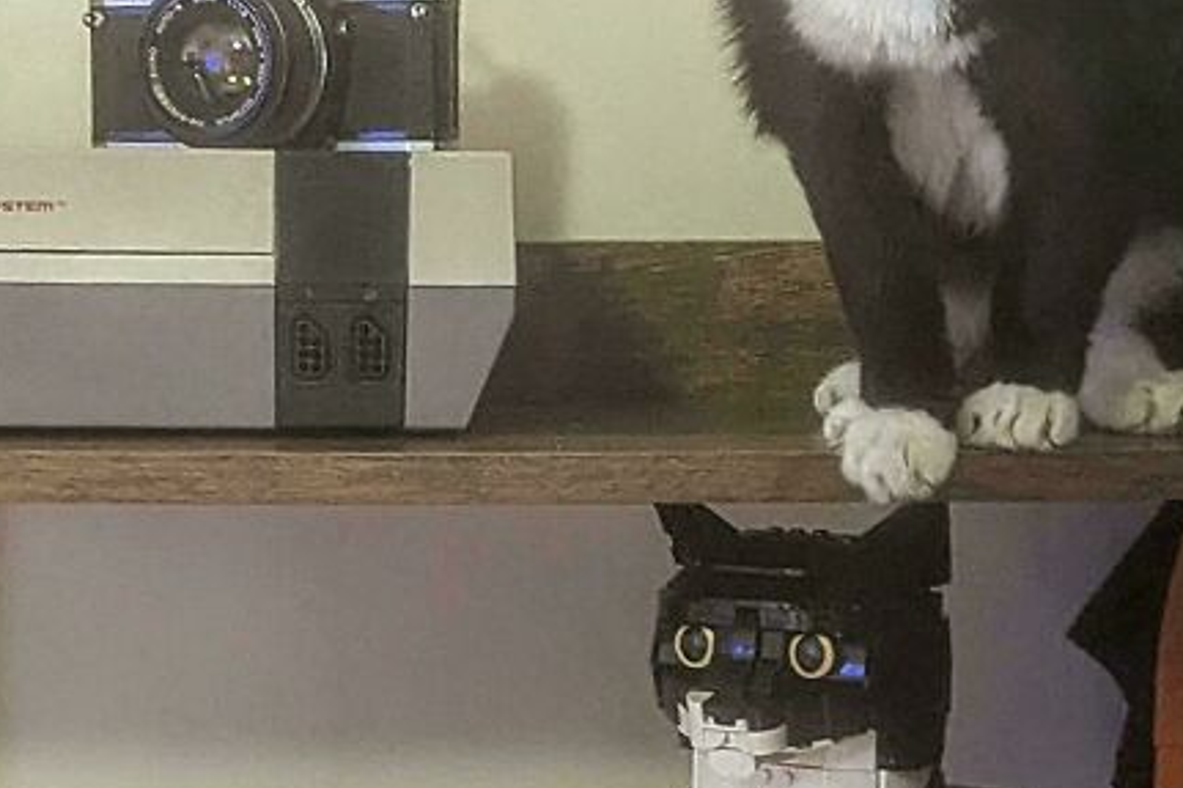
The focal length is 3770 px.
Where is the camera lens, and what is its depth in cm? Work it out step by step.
Position in the image: (234, 61)
Endpoints: (144, 34), (319, 86)
Span in the image = √((319 - 144)² + (86 - 34)²) = 183 px
Actual span ≈ 6.2 cm
Depth = focal length · actual span / span in the image = 3770 · 6.2 / 183 = 127.7 cm
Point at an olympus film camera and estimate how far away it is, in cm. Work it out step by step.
Position in the image: (278, 37)
Endpoints: (91, 42), (457, 31)
Span in the image = √((457 - 91)² + (42 - 31)²) = 366 px
Actual span ≈ 12.4 cm
Depth = focal length · actual span / span in the image = 3770 · 12.4 / 366 = 127.7 cm
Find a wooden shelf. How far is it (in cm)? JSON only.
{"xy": [451, 470], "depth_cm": 122.2}
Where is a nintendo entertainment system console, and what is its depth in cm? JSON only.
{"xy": [94, 286], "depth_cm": 123.2}
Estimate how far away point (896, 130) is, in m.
1.37
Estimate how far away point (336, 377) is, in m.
1.24
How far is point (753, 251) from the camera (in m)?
1.47
